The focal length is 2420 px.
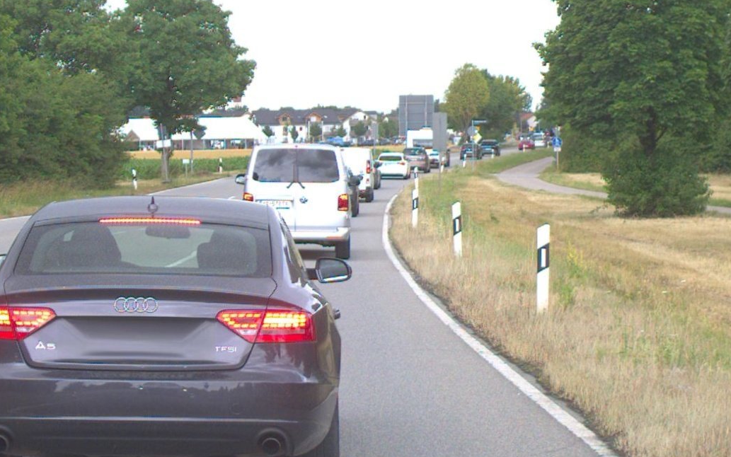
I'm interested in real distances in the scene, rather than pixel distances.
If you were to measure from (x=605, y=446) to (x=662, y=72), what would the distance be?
193ft

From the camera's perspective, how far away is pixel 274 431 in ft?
33.2

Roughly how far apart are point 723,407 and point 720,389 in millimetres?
1177

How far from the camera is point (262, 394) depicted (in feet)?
33.4

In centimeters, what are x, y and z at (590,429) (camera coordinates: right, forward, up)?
(137, 1480, -121)

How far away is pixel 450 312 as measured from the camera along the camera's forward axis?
26.9m

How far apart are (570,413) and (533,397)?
3.70 feet

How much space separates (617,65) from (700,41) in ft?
8.42

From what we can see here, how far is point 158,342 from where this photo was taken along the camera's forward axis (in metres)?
10.2

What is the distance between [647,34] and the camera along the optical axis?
71834mm

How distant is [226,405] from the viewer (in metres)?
10.1

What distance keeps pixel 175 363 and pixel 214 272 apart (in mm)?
557

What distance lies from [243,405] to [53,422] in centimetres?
80

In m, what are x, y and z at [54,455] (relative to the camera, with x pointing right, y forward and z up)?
(-1.31, 10.23, -0.95)

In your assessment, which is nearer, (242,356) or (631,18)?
(242,356)

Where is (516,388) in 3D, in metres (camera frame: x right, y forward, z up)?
(1.09, 17.56, -1.15)

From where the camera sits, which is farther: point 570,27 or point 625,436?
point 570,27

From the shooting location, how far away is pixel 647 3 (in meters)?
71.9

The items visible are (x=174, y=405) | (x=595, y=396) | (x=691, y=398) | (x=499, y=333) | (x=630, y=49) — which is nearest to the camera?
(x=174, y=405)

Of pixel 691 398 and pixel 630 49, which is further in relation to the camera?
pixel 630 49

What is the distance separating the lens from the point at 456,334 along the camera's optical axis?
23.3 meters

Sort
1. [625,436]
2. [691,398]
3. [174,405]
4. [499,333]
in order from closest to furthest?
[174,405]
[625,436]
[691,398]
[499,333]

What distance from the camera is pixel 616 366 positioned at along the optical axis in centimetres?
1791
